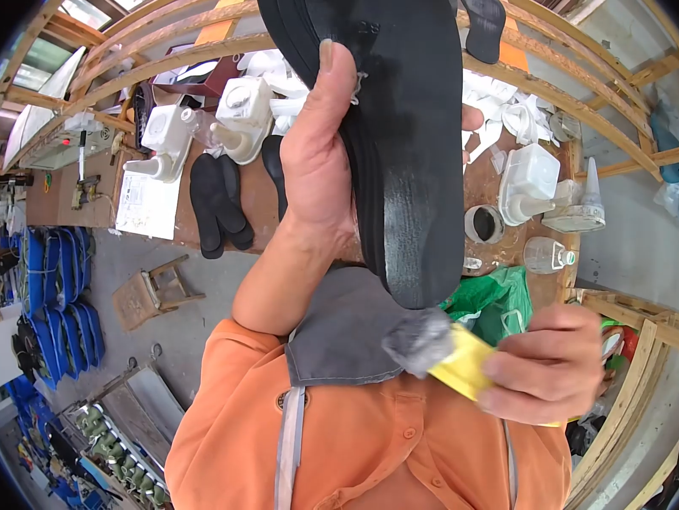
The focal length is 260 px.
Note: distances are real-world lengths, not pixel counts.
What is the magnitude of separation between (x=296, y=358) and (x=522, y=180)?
0.598m

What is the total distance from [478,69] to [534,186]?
1.095 feet

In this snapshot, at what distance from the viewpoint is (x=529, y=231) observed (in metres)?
0.581

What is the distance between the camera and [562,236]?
566 mm

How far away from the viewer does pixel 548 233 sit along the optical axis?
22.35 inches

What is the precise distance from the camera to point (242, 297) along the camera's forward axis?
277mm

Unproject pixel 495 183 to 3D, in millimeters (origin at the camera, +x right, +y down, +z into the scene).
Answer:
(398, -187, 574)

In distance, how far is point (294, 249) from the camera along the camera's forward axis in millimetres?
195

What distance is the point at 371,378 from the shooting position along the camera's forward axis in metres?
0.213

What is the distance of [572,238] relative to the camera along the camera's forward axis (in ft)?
1.853

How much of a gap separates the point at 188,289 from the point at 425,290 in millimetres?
1516

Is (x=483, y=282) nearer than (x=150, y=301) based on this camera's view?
Yes

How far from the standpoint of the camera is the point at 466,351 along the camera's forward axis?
0.431 feet

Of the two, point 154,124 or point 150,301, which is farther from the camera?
point 150,301

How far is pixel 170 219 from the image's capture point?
640mm

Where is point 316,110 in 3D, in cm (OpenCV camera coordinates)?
(-1.1, -6.7, 10.9)

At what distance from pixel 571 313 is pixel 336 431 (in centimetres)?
18.8

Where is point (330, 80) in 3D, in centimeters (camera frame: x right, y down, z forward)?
(-0.5, -7.7, 9.8)

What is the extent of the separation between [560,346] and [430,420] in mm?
132

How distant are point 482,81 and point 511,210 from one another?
34.5 centimetres
